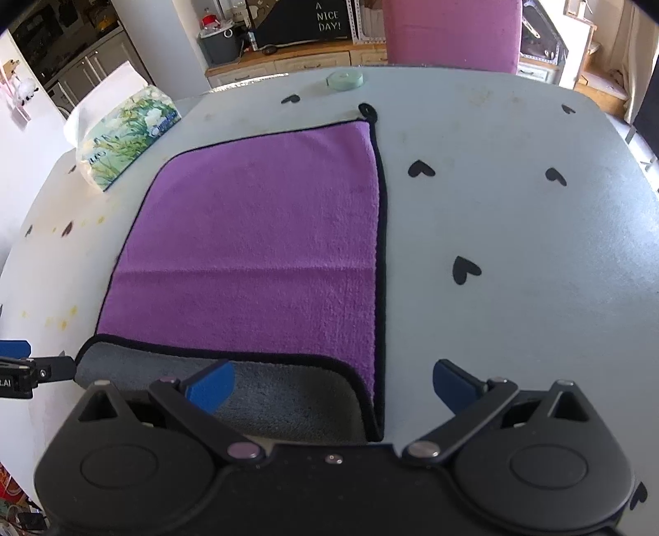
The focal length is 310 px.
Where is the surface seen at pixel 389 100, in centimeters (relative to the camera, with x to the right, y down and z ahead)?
(6.7, -23.6, 33.4)

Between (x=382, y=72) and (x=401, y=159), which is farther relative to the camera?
(x=382, y=72)

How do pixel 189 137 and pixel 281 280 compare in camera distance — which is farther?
pixel 189 137

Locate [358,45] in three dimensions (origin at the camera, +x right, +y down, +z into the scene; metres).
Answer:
(0.136, -1.429, 1.410)

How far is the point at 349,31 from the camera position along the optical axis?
1.367m

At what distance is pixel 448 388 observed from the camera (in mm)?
110

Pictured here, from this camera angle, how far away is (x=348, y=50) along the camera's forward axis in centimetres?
143.9

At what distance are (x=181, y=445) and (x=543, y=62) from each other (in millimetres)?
2356

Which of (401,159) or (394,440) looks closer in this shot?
(394,440)

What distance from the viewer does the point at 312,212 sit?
0.265 m

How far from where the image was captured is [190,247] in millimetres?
271

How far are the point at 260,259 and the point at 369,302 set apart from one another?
3.89 inches

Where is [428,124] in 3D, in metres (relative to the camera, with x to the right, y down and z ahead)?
(0.106, -0.185, 0.305)

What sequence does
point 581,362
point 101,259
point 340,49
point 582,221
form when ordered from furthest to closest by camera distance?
point 340,49, point 101,259, point 582,221, point 581,362

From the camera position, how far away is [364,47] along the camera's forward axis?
141.8 centimetres

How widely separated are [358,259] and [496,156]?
0.640 feet

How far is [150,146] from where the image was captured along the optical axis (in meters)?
0.380

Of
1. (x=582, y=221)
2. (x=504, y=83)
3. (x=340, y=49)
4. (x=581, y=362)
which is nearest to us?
(x=581, y=362)

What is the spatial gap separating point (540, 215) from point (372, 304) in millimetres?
185

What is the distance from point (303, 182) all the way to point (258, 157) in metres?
0.074

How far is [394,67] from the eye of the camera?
0.376 metres

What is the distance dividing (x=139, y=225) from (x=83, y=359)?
0.165 meters

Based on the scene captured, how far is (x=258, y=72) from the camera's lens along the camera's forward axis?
5.215 ft
